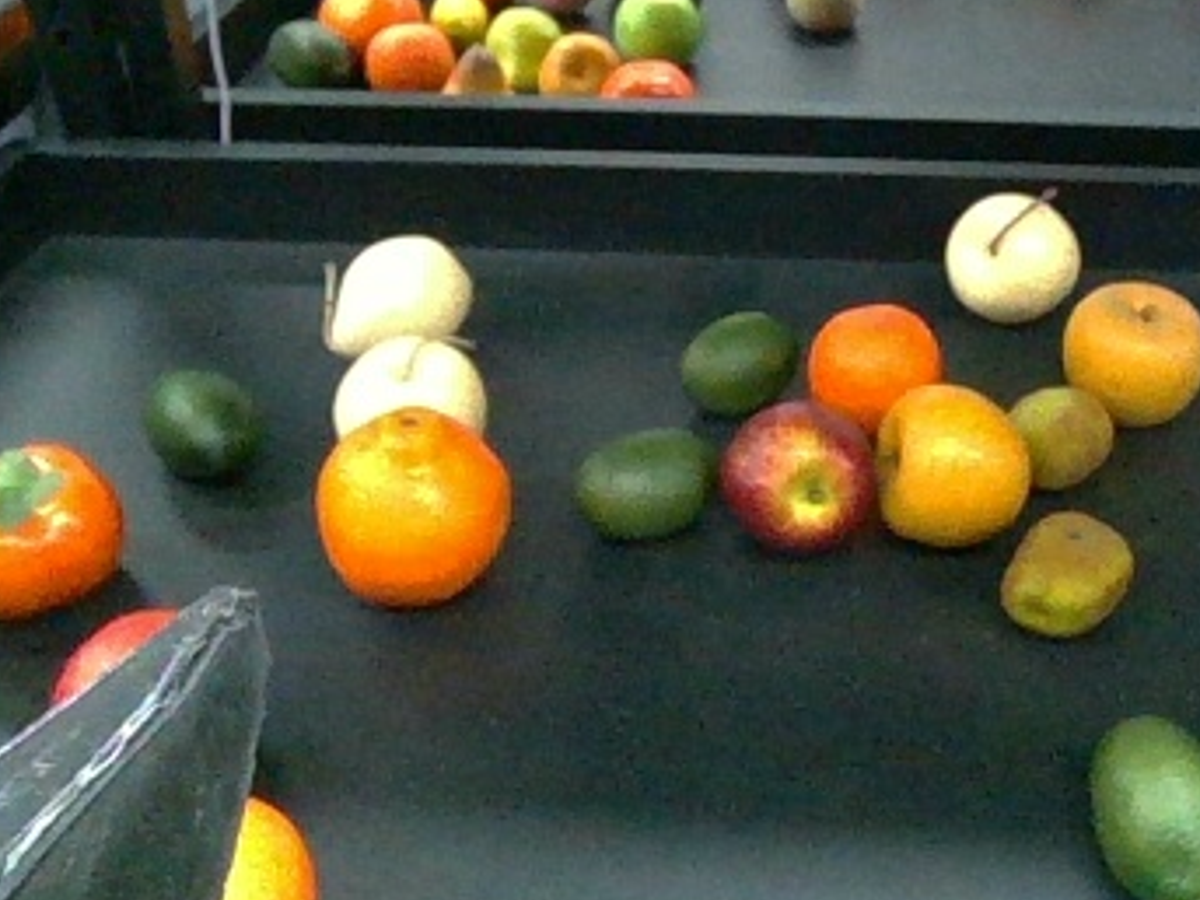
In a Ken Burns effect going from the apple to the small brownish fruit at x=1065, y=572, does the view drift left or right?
Right.
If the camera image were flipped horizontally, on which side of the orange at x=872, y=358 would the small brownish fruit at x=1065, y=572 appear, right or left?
Left.
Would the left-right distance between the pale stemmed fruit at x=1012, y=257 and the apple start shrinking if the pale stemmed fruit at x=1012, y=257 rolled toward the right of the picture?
No.
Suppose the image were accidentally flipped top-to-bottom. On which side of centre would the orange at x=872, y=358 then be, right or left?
Right.
